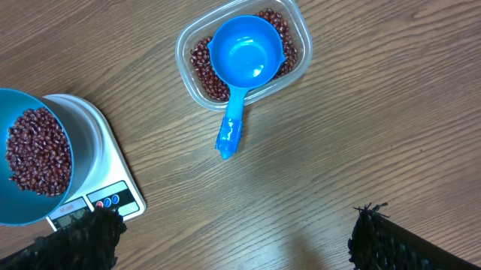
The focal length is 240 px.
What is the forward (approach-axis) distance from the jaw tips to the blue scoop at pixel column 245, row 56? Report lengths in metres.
0.269 m
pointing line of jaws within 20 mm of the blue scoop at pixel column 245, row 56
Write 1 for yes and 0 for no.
0
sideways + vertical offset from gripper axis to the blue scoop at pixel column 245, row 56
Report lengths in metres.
right by 0.007 m and up by 0.030 m
